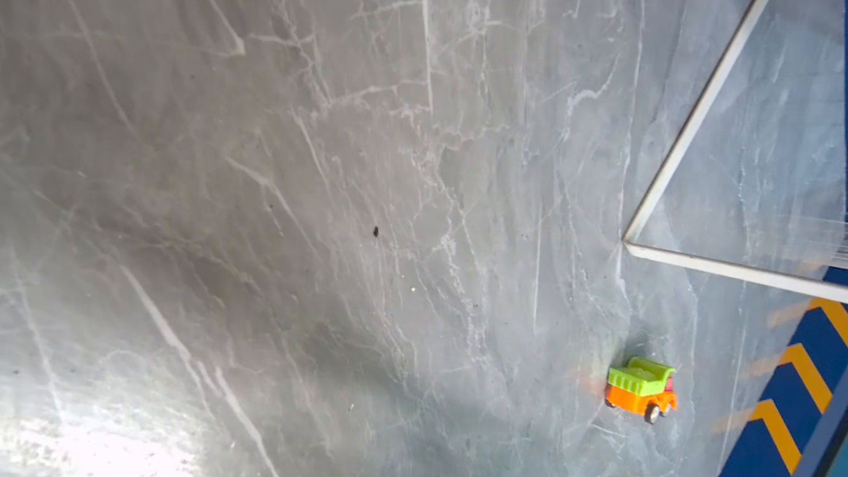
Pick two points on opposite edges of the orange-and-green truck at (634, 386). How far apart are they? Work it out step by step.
Physical size ≈ 5.1 cm
Endpoints: (608, 378), (676, 400)
Apparent size = √((676 - 608)² + (400 - 378)²) = 71 px
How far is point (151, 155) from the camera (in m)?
0.115
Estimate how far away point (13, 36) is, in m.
0.095
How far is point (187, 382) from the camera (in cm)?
13.7
